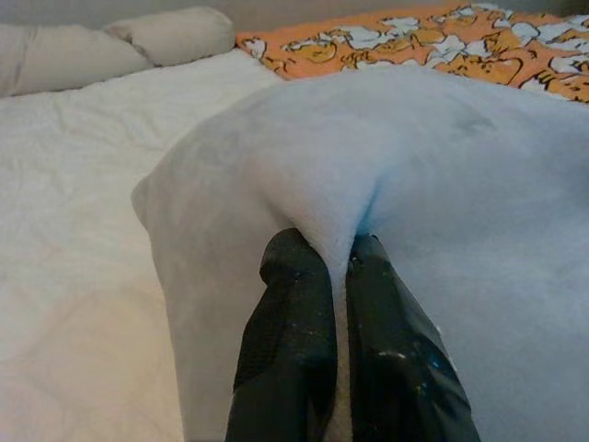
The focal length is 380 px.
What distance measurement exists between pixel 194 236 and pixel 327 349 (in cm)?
9.9

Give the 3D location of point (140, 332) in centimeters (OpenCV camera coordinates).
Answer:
(-14.2, 9.9, 34.3)

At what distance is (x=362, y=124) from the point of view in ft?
0.393

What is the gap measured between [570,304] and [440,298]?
0.033 metres

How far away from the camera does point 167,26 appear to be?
915 mm

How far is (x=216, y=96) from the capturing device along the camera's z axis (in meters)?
0.764

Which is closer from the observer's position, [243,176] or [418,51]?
[243,176]

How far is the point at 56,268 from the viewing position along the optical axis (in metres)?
0.416

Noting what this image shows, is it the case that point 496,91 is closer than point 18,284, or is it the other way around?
point 496,91

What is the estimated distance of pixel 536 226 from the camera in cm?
12.0

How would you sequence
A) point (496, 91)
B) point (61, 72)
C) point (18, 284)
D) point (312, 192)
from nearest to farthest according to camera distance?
1. point (312, 192)
2. point (496, 91)
3. point (18, 284)
4. point (61, 72)

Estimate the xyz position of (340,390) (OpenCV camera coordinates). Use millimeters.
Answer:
(8, 31, 71)

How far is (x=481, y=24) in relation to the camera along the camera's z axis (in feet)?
3.153

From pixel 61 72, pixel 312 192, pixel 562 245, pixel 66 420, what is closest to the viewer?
pixel 312 192

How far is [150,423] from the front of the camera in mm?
281

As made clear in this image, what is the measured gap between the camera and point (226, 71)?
86.5 centimetres

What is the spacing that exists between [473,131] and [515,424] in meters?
0.092

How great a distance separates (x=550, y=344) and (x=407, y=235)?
1.65 inches

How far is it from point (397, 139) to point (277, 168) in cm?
3.9

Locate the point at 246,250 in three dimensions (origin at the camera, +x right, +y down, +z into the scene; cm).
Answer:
(-1.5, 0.8, 11.2)

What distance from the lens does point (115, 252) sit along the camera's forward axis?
428 millimetres

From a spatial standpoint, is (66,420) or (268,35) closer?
(66,420)

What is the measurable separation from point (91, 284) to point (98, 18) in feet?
2.688
